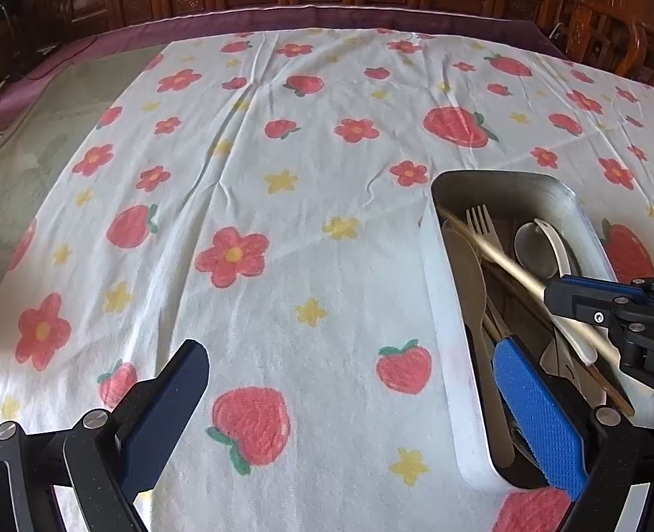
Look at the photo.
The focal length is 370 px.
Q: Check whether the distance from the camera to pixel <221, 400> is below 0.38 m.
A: Yes.
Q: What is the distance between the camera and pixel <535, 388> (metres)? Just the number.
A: 0.084
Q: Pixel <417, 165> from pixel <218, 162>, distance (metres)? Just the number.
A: 0.190
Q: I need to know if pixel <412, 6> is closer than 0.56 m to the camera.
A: No.
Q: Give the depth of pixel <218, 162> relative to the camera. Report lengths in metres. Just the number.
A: 0.333
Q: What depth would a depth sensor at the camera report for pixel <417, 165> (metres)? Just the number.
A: 0.326
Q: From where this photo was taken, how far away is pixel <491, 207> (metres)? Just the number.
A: 0.268
